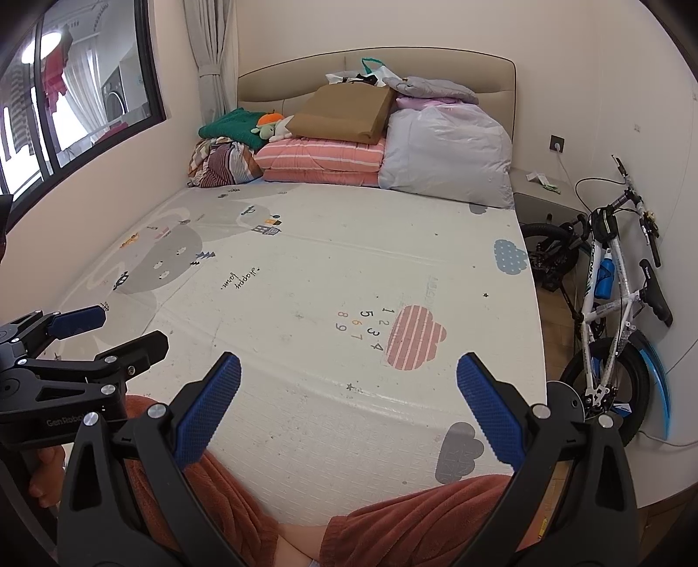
3D dist the scraps located at (541, 181) to point (179, 87): 216.0 centimeters
point (241, 418) or the scraps located at (541, 181) farther away: The scraps located at (541, 181)
point (304, 182) distance to camera: 112.3 centimeters
range to point (477, 214): 83.2 centimeters
point (501, 350) camera range: 45.6 centimeters
camera depth of point (179, 87): 107.6 centimeters
